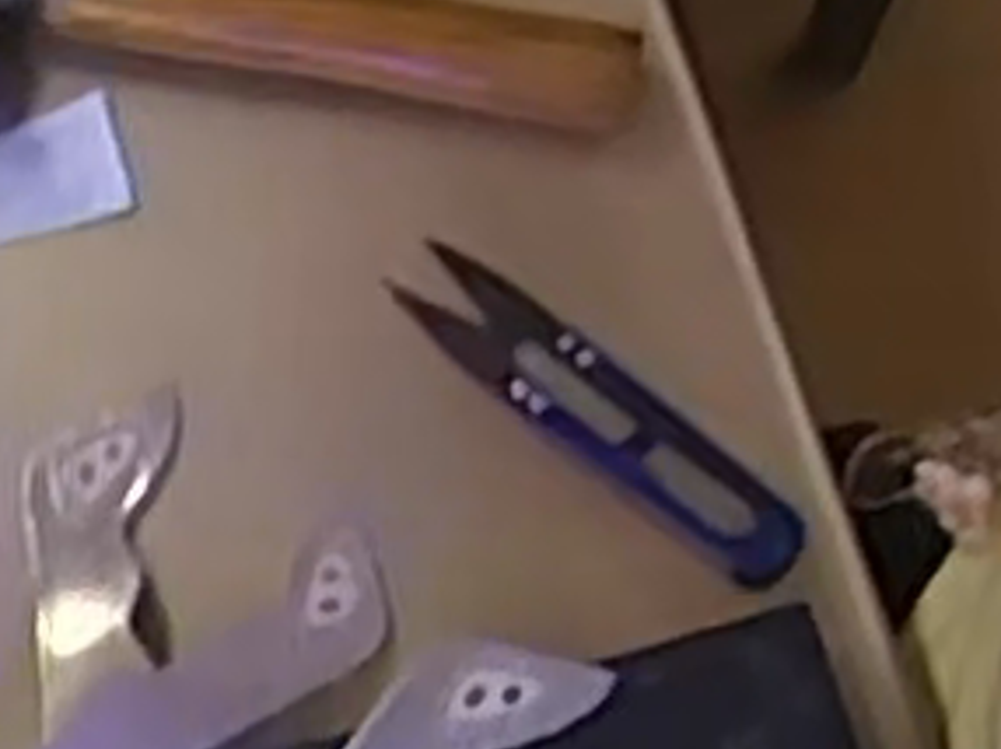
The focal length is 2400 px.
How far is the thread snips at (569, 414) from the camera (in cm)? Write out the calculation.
Opposite edges: (392, 282), (778, 580)
True size ≈ 10.4 cm
Apparent size = √((778 - 392)² + (580 - 282)²) = 488 px
Depth = focal length × true size / apparent size = 2400 × 10.4 / 488 = 51.1 cm
